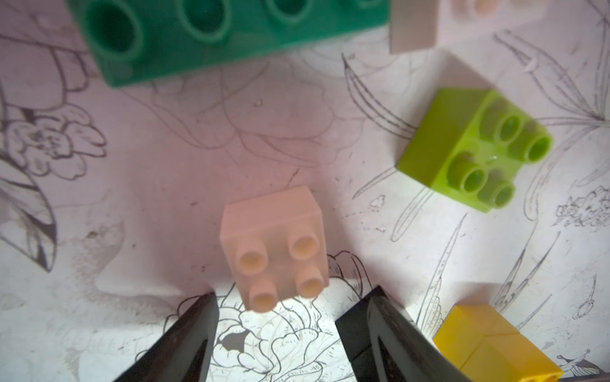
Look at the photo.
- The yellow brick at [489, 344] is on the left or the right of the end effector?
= right
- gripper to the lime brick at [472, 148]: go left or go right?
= right
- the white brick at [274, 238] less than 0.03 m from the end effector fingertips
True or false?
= False
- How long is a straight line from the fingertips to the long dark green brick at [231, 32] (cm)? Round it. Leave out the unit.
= 10
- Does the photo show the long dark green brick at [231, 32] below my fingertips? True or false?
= False
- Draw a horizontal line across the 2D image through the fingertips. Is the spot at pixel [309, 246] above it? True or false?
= True
